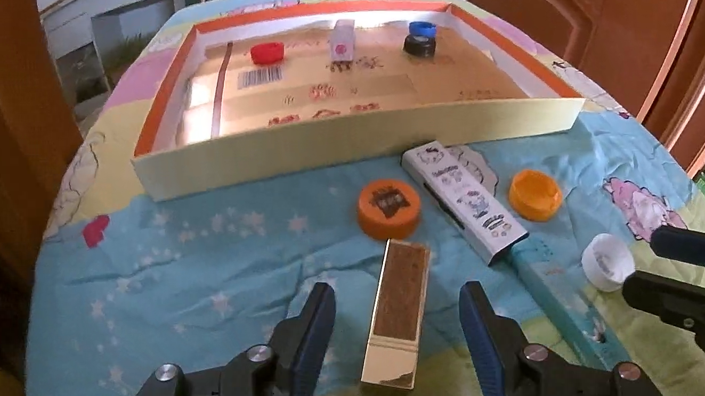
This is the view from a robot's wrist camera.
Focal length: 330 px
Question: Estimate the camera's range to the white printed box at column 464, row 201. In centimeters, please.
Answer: 15.9cm.

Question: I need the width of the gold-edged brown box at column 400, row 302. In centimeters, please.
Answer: 1.8cm.

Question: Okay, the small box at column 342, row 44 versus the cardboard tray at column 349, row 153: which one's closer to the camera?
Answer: The cardboard tray.

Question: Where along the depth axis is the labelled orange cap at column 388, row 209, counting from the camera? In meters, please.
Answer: 0.149m.

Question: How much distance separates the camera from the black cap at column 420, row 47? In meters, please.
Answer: 0.271m.

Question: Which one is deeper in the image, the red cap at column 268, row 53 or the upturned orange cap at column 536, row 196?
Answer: The red cap.

